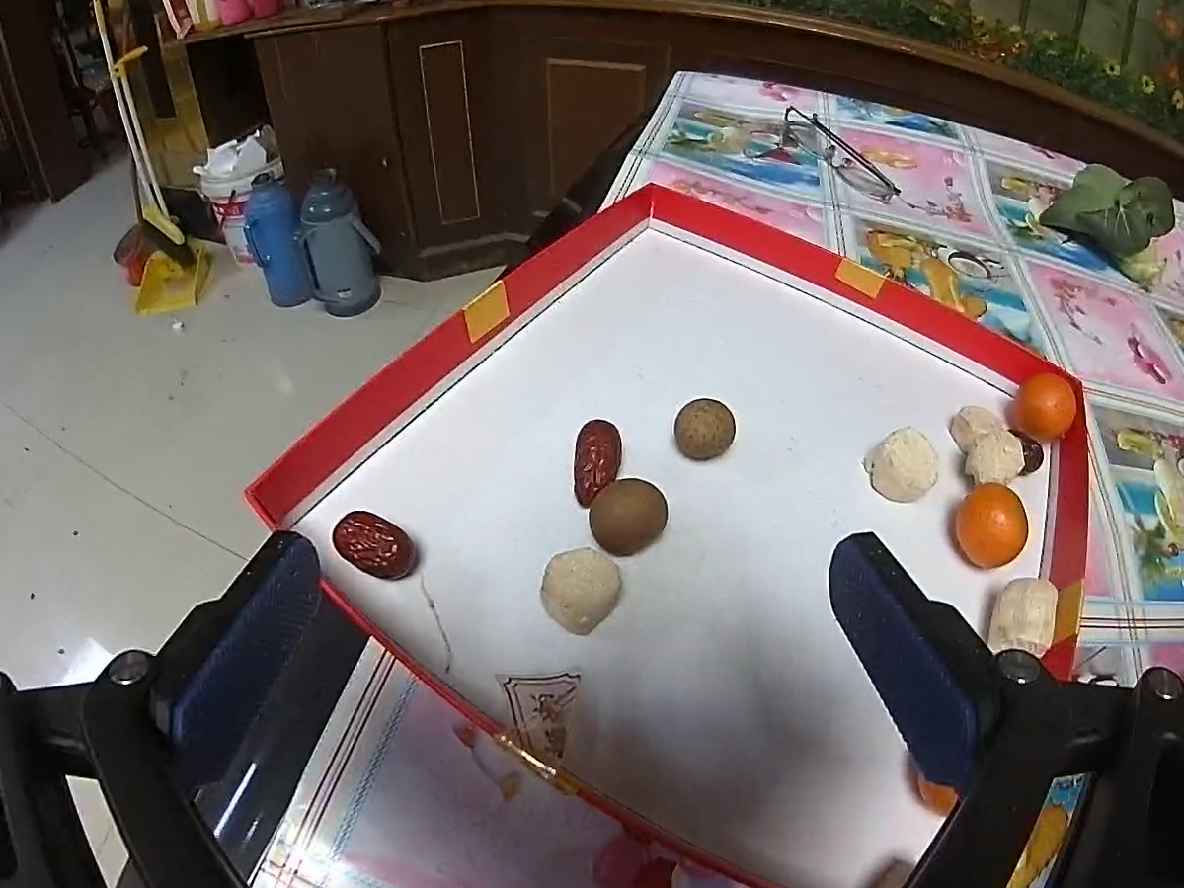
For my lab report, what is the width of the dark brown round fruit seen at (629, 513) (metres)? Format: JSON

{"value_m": 0.024}

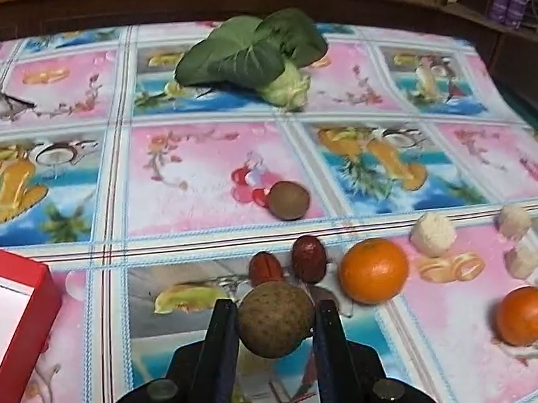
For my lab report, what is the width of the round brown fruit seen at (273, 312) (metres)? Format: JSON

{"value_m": 0.023}

